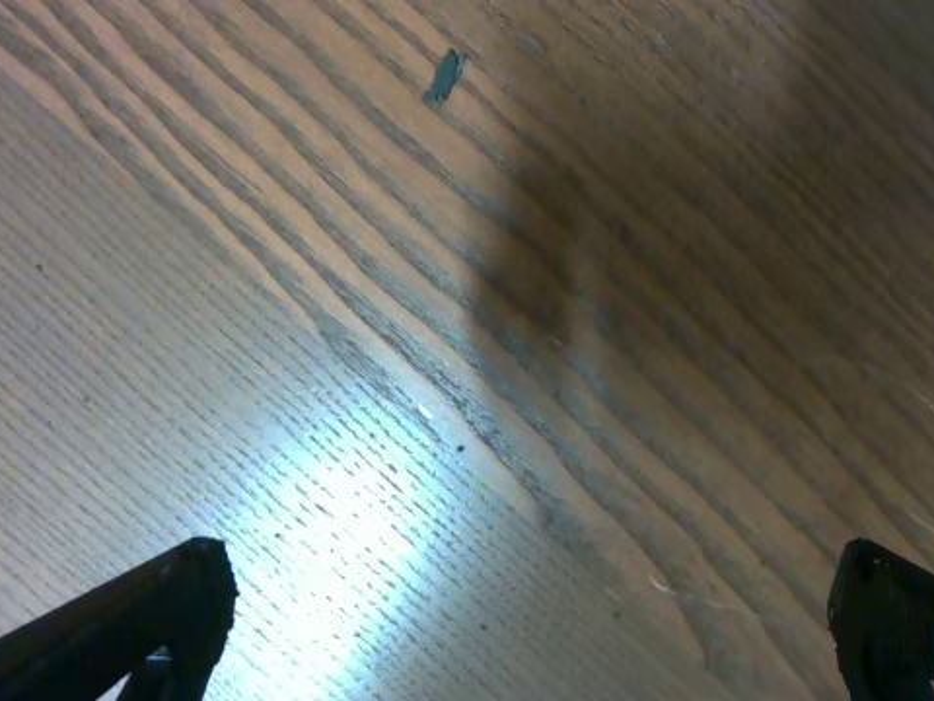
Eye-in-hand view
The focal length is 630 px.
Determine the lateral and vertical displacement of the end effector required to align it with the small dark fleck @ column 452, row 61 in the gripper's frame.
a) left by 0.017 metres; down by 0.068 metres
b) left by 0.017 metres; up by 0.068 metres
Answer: b)
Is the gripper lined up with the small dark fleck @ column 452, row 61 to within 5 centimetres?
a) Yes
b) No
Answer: b)
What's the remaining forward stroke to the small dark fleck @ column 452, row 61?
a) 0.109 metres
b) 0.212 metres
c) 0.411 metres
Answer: a)
